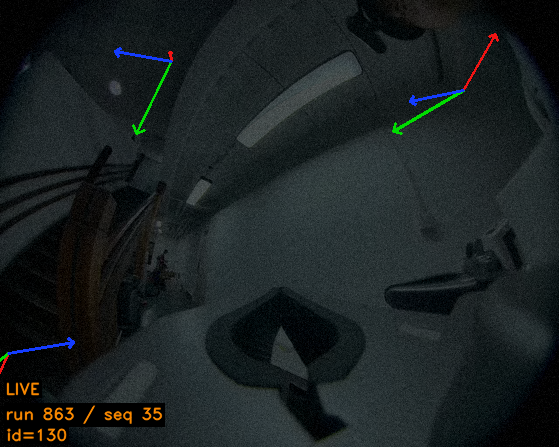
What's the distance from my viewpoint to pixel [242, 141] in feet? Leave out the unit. 3.7
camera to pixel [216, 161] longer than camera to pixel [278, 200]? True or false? True
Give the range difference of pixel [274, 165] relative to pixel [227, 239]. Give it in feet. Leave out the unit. -1.3
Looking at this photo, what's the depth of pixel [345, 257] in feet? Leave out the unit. 2.6
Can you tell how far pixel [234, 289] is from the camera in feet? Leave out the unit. 5.2
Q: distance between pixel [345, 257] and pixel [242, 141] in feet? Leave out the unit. 4.4
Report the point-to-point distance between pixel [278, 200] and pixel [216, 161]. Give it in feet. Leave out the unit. 4.2
